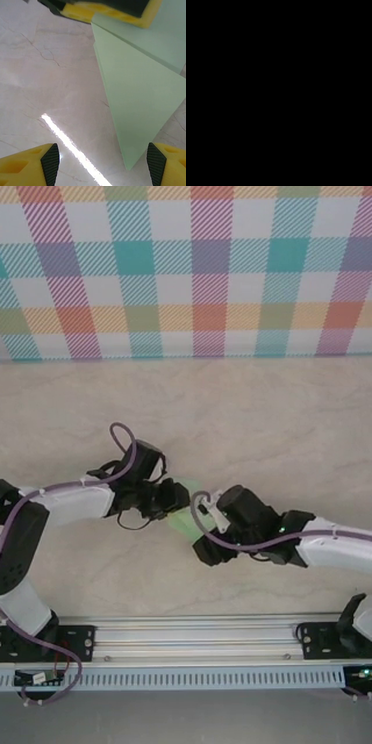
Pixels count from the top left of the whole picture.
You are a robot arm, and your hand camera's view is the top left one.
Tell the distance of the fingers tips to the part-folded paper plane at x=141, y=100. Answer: My estimate: 7.3 centimeters.
